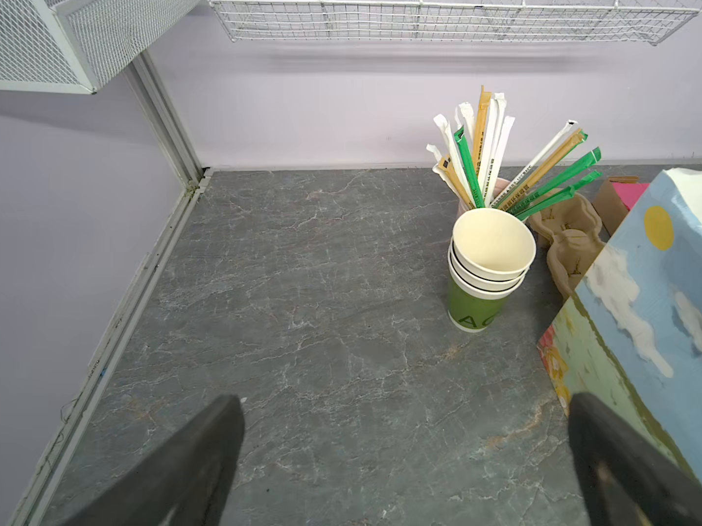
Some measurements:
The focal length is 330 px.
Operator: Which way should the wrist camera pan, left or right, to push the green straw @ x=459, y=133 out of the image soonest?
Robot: left
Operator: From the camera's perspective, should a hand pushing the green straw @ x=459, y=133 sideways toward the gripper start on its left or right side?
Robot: right
